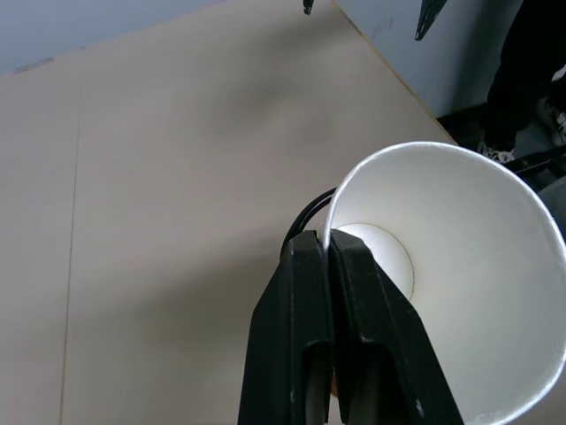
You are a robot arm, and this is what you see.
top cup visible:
1.
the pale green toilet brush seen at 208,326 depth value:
No pale green toilet brush in view.
